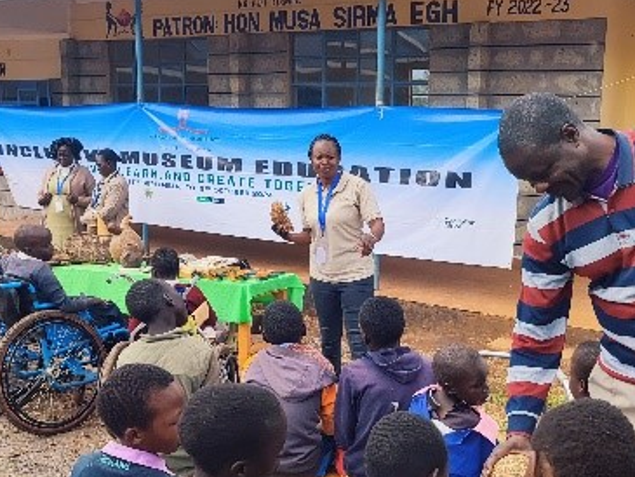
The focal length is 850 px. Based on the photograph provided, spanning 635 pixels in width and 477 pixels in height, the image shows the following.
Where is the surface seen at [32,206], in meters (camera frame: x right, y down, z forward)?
(-3.27, -0.36, 9.85)

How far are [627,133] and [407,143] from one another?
448 centimetres

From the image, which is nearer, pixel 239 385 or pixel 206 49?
pixel 239 385

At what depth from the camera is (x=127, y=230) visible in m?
7.26

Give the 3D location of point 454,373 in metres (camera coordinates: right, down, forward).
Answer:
(0.49, 0.48, 2.99)

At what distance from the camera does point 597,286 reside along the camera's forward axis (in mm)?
2487

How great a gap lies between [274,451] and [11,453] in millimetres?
3489

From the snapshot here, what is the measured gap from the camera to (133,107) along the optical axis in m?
8.62

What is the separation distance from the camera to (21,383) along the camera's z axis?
533 centimetres

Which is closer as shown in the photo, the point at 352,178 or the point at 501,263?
the point at 352,178

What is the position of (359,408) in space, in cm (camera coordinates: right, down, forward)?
(17, 70, 346)

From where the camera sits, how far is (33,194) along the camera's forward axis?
980 centimetres

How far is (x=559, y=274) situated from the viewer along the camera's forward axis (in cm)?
258

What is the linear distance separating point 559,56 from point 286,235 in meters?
3.72

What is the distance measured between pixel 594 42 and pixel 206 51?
4826 mm

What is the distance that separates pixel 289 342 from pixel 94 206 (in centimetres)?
458

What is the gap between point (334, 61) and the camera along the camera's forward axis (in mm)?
9598

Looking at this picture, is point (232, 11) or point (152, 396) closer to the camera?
point (152, 396)

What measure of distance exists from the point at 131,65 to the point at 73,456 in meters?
7.54

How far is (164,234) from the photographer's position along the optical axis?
433 inches

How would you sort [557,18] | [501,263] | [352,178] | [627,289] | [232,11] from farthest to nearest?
[232,11]
[557,18]
[501,263]
[352,178]
[627,289]

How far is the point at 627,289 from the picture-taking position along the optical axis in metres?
2.40

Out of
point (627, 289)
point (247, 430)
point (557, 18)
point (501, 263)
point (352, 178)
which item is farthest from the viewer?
point (557, 18)
